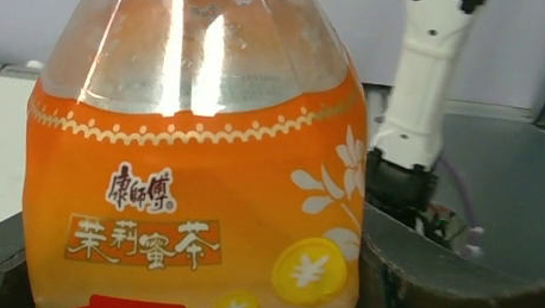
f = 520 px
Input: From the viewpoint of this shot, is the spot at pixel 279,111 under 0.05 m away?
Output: no
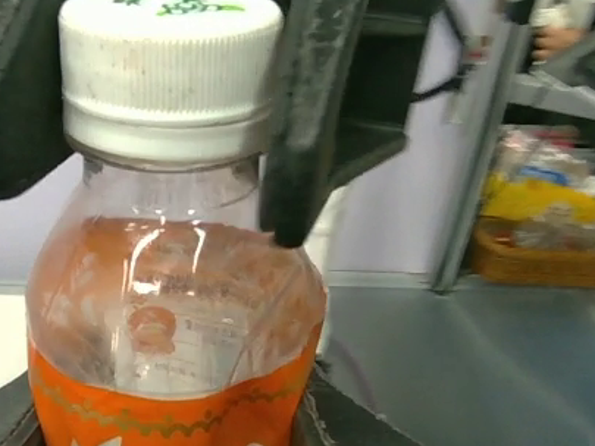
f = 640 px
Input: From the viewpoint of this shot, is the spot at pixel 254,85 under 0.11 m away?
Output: yes
